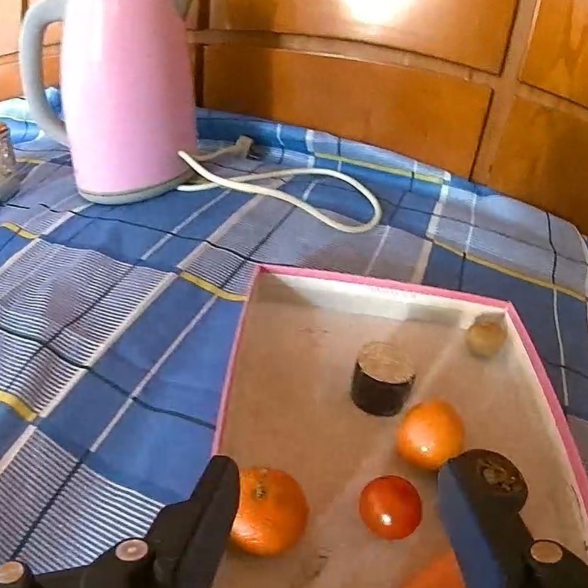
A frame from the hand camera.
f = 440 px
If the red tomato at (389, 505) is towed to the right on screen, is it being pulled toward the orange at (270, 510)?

no

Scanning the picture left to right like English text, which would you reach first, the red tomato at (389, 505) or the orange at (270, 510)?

the orange

